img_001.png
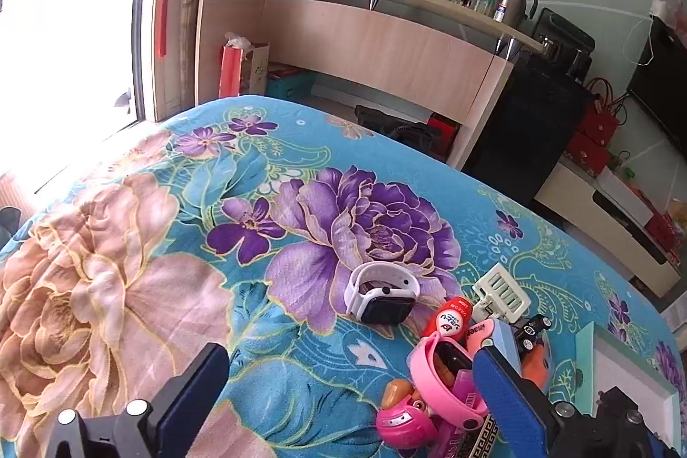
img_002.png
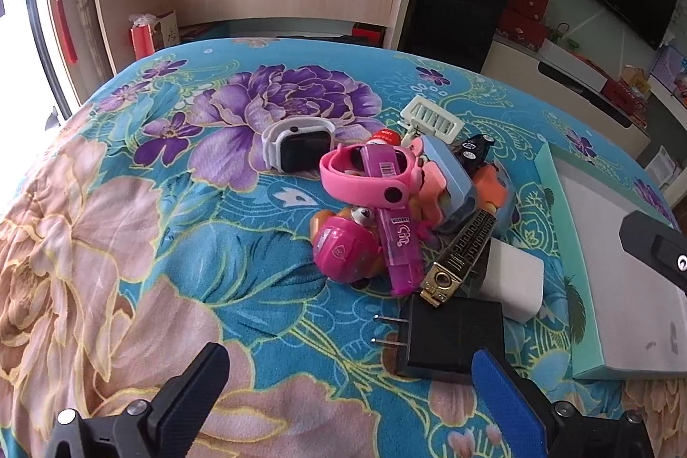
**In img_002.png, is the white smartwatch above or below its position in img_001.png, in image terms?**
Above.

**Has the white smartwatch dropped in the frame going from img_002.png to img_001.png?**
Yes.

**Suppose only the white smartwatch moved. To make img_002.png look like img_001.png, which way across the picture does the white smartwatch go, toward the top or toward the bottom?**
Toward the bottom.

